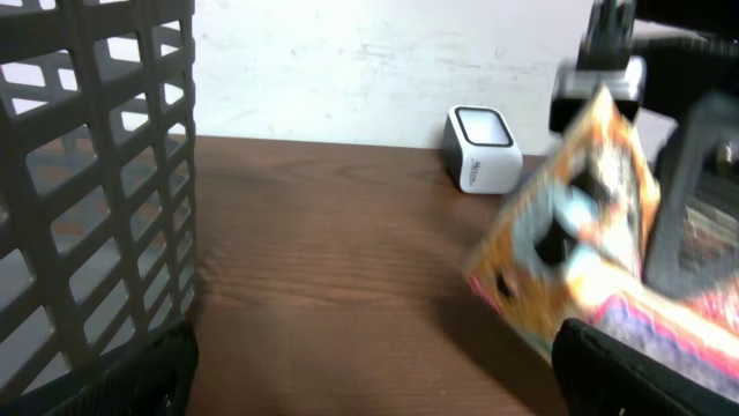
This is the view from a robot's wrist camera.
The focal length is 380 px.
distance from camera to the spot at pixel x=172, y=235 (millimetres) ... 207
camera distance the spot at pixel x=214, y=59 minus the spot at pixel x=577, y=296 (millimetres) ... 344
the spot at pixel x=89, y=381 z distance from camera (millimetres) ... 64
the spot at pixel x=634, y=191 depth (millimetres) ... 162
distance from camera to the spot at pixel x=575, y=250 (millimetres) ... 167
the spot at pixel x=325, y=35 observed depth (millimetres) ... 504
